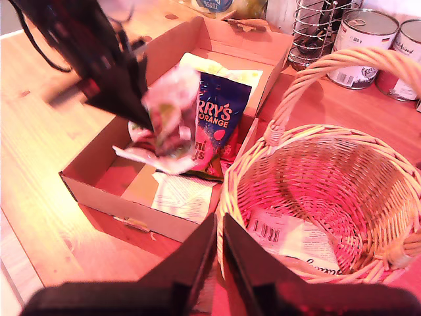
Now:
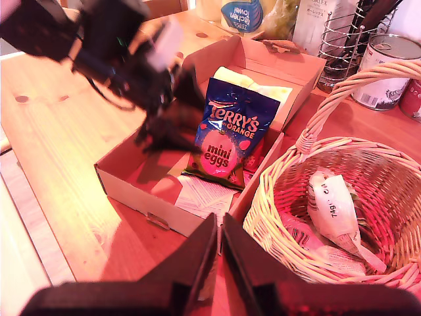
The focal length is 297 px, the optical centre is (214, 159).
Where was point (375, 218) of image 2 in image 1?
[354, 204]
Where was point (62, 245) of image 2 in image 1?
[30, 255]
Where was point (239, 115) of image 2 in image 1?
[210, 104]
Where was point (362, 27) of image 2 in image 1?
[334, 3]
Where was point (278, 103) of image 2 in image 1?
[249, 87]
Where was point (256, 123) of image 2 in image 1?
[229, 111]
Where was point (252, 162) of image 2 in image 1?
[228, 151]
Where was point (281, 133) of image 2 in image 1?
[256, 118]
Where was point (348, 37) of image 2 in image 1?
[321, 13]
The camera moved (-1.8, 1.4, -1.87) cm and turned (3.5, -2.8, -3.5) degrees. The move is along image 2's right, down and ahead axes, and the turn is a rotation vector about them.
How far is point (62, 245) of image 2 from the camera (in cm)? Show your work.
Match in image 1: (30, 255)
Lens distortion: small
Corrected for the turn = (30, 255) rotated by (-3.5, 2.8, 3.5) degrees = (40, 261)
Shift in x = 40 - 62 = -22 px
Pixels from centre = 40 - 214 = -174 px
Depth = (focal length · move right - pixels from centre · move ahead) / shift = (297 · (-1.8) - (-174) · (-1.87)) / (-22) = (-534.6 - 325.38) / (-22) = -859.98 / (-22) = 39.1 cm
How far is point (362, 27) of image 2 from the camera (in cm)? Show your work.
Match in image 1: (334, 3)
Lens distortion: small
Corrected for the turn = (334, 3) rotated by (-3.5, 2.8, 3.5) degrees = (356, 30)
Shift in x = 356 - 362 = -6 px, too small to triangulate
Depth by eye ≈ 60.0 cm
